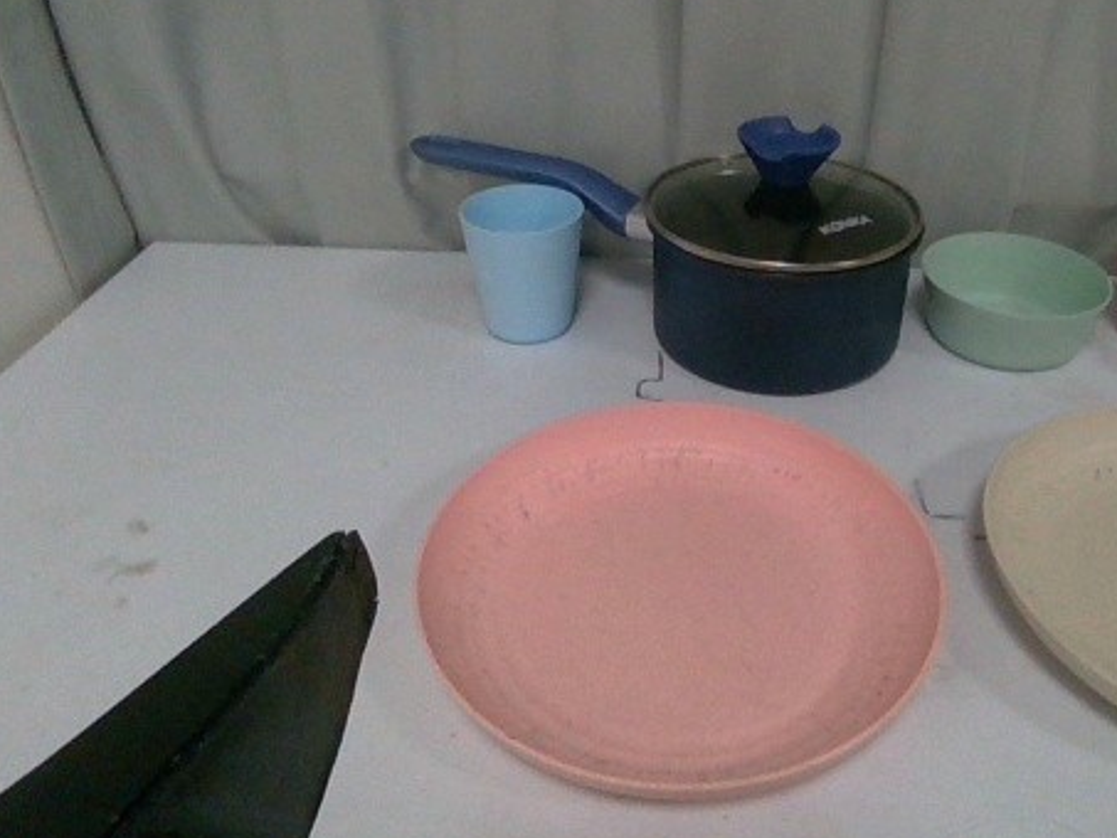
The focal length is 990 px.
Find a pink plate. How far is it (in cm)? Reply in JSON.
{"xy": [681, 597], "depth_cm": 43.8}
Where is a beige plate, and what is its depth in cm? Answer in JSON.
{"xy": [1098, 494], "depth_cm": 50.4}
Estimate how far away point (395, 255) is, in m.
0.73
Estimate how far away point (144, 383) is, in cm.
58.5
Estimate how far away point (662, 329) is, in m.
0.62
